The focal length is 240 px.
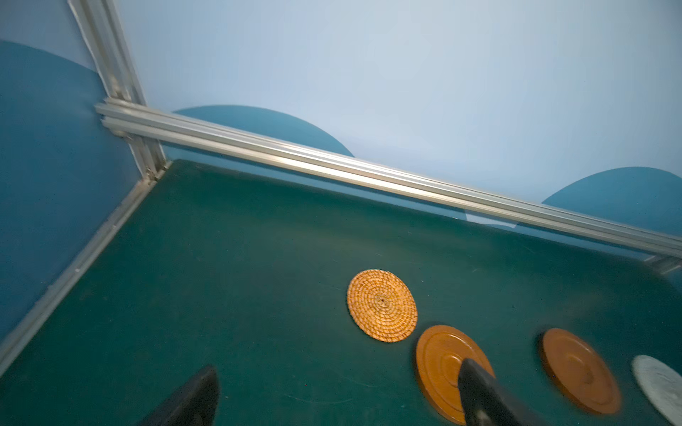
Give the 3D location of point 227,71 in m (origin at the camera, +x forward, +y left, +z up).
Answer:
(0.339, 0.154, 0.214)

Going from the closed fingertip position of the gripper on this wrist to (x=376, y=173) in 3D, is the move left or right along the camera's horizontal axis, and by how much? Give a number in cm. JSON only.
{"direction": "right", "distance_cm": 6.6}

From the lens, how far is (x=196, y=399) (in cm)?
7.7

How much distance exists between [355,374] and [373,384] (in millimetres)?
23

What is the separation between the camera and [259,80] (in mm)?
347

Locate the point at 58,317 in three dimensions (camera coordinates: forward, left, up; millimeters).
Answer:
(243, 284, -79)

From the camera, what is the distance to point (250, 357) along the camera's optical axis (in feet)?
0.857

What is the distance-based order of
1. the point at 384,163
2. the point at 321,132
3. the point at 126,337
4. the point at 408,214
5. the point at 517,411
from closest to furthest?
1. the point at 517,411
2. the point at 126,337
3. the point at 321,132
4. the point at 384,163
5. the point at 408,214

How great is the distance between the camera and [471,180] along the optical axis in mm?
453

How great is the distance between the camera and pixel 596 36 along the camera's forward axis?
0.993 ft

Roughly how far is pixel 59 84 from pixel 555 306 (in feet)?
2.542

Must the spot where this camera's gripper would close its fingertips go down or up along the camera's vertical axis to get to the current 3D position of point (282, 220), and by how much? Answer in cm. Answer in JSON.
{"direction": "up", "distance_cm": 6.9}

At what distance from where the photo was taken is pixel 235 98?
363 mm

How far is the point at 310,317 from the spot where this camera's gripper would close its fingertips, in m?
0.218

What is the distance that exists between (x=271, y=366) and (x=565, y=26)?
0.516m

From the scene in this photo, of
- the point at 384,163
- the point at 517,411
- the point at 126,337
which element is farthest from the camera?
the point at 384,163

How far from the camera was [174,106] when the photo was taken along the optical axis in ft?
1.216

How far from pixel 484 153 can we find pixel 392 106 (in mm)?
186

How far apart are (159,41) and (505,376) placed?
62.2 centimetres

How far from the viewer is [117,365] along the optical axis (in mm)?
231

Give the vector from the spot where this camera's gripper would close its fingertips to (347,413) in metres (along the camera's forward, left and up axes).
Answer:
(0.157, -0.012, -0.125)

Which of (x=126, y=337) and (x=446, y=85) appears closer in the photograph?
(x=126, y=337)

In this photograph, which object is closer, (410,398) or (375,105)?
(410,398)

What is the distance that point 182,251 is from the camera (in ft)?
1.037

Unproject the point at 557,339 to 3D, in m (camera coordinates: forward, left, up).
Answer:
(0.371, -0.344, -0.154)

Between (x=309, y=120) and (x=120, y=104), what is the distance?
0.260 metres

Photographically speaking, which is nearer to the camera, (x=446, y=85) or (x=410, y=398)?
(x=410, y=398)
